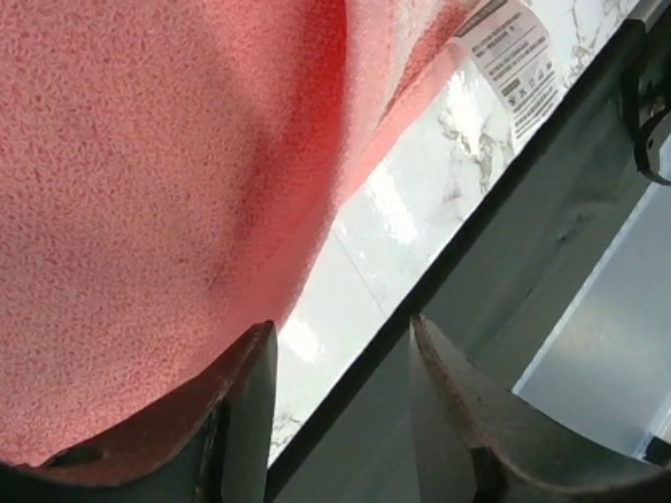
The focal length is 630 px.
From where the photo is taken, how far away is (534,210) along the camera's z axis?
0.290m

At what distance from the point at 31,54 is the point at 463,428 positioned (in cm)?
9.7

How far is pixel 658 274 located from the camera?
18.41 inches

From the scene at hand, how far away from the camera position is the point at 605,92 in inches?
11.81

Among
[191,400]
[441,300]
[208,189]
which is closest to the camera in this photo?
[191,400]

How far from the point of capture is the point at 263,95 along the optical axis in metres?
0.155

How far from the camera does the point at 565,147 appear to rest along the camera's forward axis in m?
0.289

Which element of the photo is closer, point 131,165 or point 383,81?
point 131,165

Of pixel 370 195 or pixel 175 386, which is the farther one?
pixel 370 195

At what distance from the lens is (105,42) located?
12.3 cm

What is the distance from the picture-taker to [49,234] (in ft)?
0.421

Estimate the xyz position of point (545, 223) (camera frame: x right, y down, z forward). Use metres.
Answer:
(0.101, -0.013, 0.301)

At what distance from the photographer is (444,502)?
9.4cm

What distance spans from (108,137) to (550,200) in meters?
0.221

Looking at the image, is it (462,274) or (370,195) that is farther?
(462,274)

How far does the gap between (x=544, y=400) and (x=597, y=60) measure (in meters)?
0.201

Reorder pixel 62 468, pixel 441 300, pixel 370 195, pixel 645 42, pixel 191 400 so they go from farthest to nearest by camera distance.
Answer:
pixel 645 42 → pixel 441 300 → pixel 370 195 → pixel 191 400 → pixel 62 468

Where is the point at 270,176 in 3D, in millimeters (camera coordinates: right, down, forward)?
(-17, -19, 164)

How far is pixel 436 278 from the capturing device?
0.835 feet

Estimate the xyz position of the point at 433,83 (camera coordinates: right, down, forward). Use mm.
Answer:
(31, -53, 200)

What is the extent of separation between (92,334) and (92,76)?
0.057 meters

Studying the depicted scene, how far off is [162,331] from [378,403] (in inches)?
4.64

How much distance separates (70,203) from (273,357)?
5.3cm
